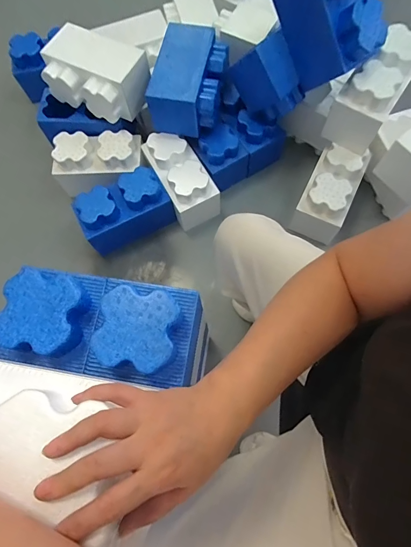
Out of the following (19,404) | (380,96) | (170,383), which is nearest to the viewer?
(19,404)

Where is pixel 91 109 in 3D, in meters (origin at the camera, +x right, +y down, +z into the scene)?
(-0.366, -0.529, 1.082)

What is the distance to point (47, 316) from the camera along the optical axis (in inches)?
19.10

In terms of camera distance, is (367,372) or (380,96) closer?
(367,372)

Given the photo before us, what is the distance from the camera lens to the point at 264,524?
1.609 feet

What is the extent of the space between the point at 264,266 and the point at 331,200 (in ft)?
1.66

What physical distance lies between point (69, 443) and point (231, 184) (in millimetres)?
1093

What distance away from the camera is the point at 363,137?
3.382ft

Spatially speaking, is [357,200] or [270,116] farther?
[357,200]

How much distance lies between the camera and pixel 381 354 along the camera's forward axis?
1.189ft

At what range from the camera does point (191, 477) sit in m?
0.26

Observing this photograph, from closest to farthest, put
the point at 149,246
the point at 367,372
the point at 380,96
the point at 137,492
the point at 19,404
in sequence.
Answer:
the point at 137,492
the point at 19,404
the point at 367,372
the point at 380,96
the point at 149,246

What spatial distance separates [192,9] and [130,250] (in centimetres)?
100.6

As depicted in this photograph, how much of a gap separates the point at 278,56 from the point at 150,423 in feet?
3.38

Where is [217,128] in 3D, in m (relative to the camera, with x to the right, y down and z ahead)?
(0.040, -0.475, 1.101)

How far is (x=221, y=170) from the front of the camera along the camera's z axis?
115.7 cm

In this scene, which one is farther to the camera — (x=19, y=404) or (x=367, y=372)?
(x=367, y=372)

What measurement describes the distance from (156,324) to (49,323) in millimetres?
156

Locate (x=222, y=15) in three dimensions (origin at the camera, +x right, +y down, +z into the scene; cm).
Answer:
(5.8, -85.9, 111.8)

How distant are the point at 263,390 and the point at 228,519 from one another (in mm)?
318

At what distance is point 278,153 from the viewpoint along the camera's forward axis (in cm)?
130.0

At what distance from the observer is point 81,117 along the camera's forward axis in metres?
1.11

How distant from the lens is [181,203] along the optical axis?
1080 millimetres
